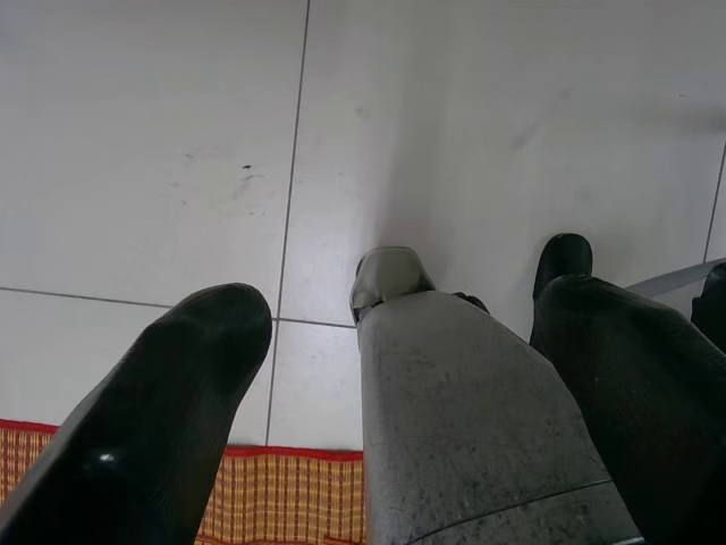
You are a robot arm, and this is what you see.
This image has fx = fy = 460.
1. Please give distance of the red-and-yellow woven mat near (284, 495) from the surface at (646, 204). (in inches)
25.9 inches
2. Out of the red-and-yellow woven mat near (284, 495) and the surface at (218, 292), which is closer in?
It looks like the surface at (218, 292) is nearer.
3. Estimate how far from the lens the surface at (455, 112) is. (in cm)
Looks like 61.0 centimeters.
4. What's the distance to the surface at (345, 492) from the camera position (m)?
Approximately 0.677 meters.
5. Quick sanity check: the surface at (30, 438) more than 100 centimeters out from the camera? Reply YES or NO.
NO.
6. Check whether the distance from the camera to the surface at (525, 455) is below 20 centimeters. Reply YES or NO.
YES.
